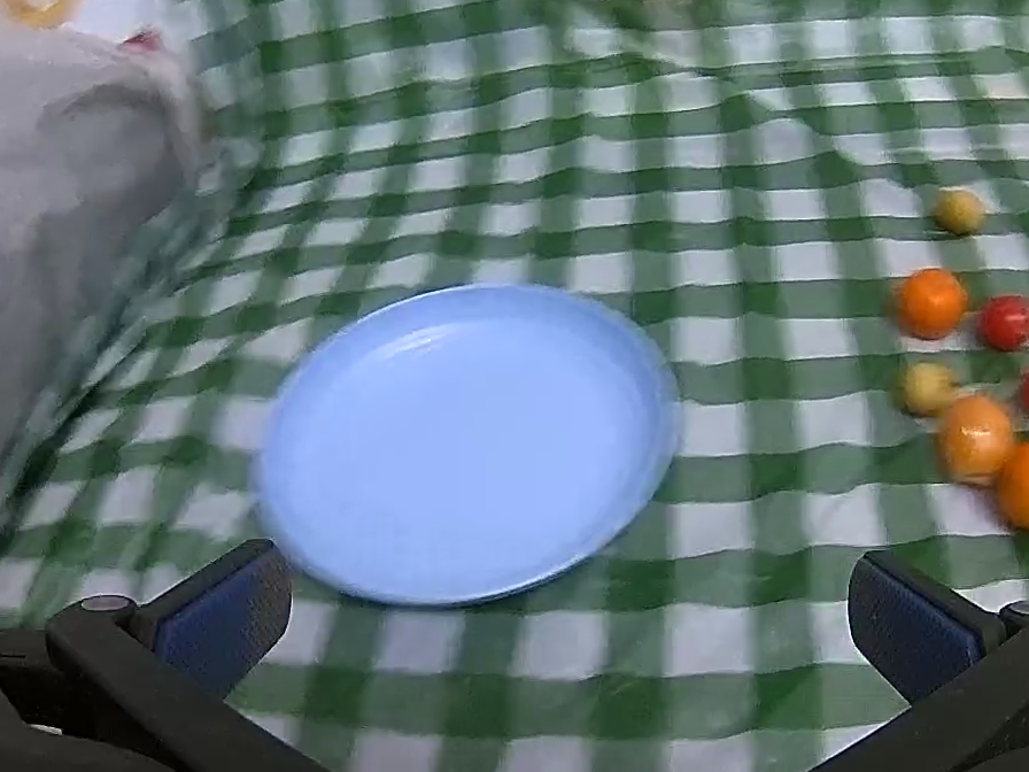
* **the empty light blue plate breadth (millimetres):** 202
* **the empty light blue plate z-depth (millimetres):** 413
